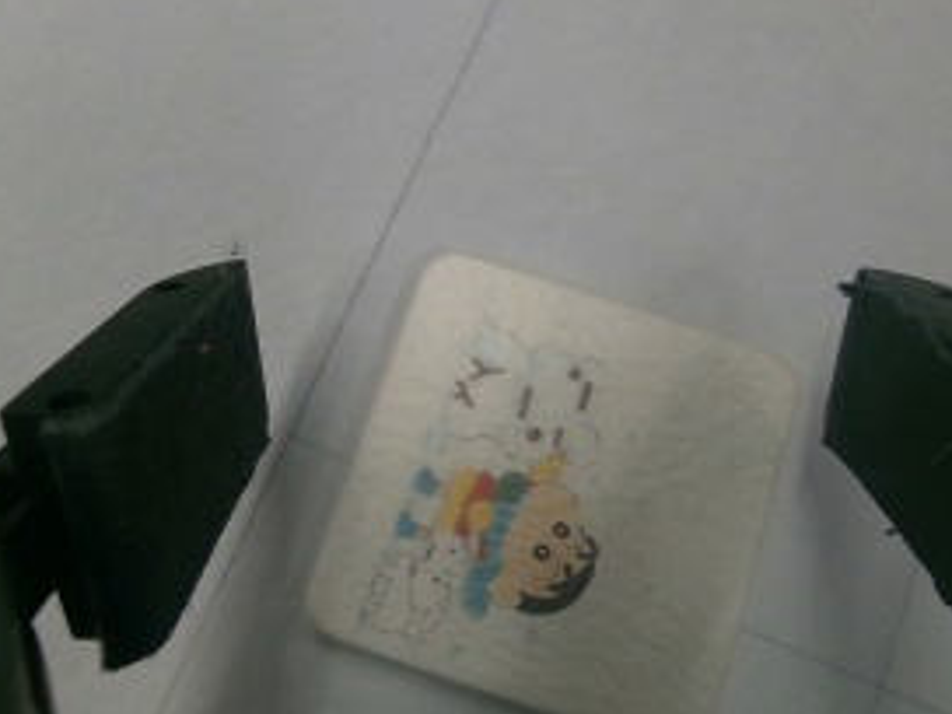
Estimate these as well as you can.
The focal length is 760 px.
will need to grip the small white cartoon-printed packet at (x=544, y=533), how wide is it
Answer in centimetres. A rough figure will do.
Around 6 centimetres.
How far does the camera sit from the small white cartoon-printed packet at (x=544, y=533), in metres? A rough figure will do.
Around 0.10 metres.
